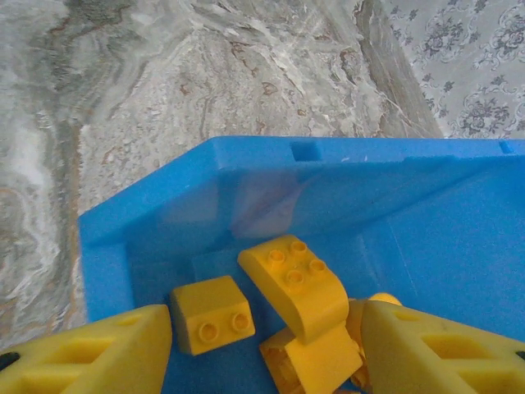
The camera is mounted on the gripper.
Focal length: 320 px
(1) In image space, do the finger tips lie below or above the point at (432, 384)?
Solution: In the shot, the finger tips are above the point at (432, 384).
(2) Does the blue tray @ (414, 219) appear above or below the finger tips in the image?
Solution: In the image, the blue tray @ (414, 219) is above the finger tips.
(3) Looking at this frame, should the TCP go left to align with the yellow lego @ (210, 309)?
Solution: Yes
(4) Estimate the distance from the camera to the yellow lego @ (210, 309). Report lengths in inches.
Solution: The yellow lego @ (210, 309) sits about 5.6 inches away.
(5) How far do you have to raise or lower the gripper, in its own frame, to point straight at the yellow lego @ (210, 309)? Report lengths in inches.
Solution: The up/down move of the end effector in its own frame that lines it up with the yellow lego @ (210, 309) is 1.3 inches down.
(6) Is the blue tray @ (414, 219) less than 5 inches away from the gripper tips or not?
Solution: No
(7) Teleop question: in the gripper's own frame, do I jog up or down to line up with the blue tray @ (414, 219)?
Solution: In the gripper's frame, the vertical direction toward the blue tray @ (414, 219) is down.
